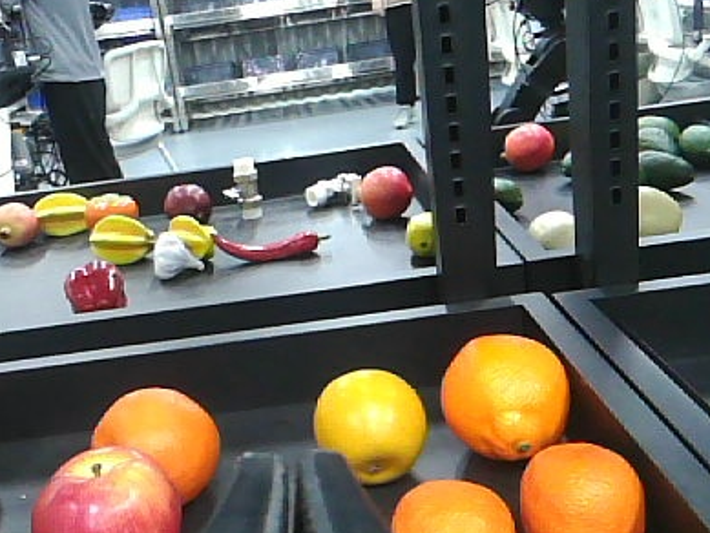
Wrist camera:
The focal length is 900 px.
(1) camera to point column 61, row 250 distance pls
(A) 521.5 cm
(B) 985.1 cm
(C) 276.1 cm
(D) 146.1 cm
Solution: D
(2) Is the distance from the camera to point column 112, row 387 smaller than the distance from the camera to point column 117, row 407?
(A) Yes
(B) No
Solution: B
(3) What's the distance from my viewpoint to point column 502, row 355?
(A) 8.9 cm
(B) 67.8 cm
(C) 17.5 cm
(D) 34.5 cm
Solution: B
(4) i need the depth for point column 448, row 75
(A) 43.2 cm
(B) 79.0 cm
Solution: B
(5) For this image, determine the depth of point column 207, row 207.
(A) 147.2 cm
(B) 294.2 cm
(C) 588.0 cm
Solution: A
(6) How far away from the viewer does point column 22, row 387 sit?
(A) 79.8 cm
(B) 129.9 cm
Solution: A
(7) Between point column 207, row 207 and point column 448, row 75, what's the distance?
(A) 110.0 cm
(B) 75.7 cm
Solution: B
